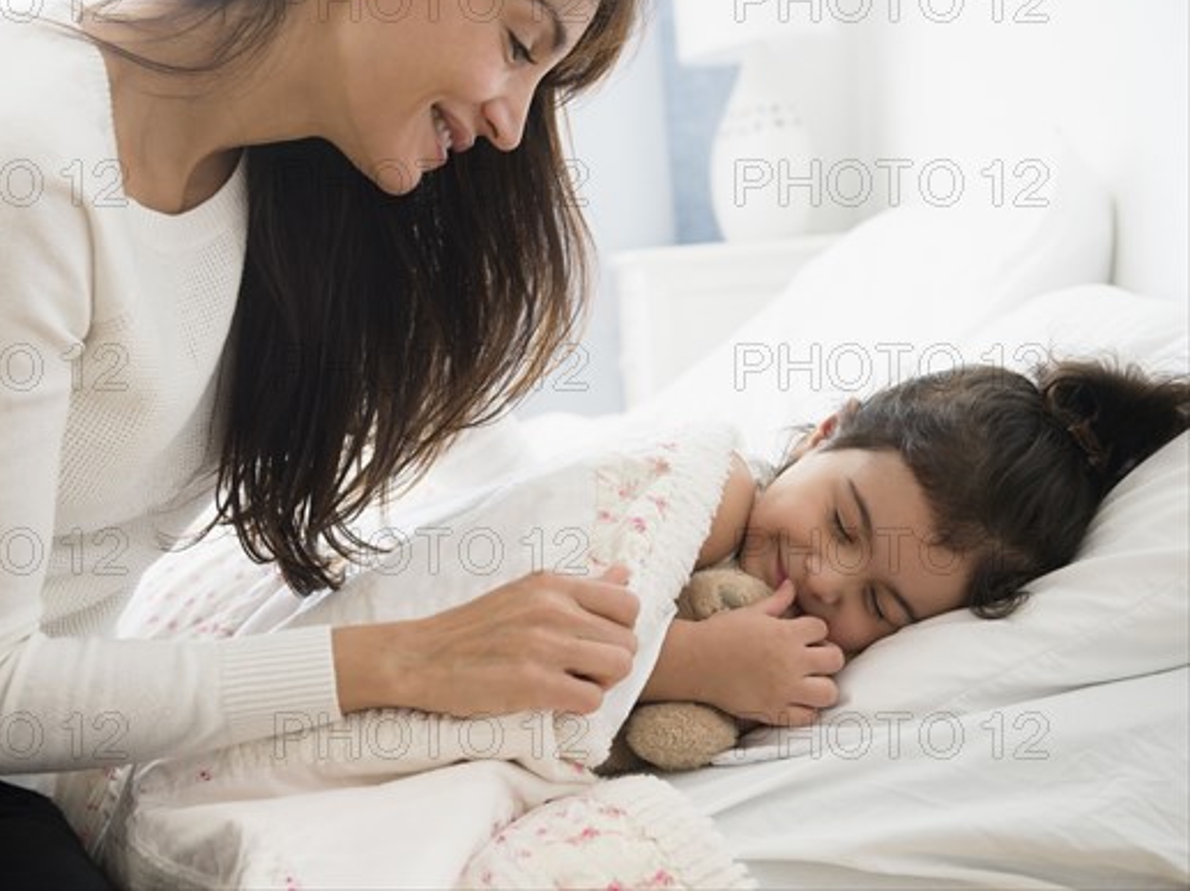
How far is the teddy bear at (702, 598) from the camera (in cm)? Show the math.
Opposite edges: (734, 562), (637, 771)
Actual size: about 17.1 cm
Apparent size = sqrt((734 - 637)^2 + (771 - 562)^2) = 230 px
Focal length: about 1440 px
Distance = focal length * actual size / apparent size = 1440 * 17.1 / 230 = 107.1 cm
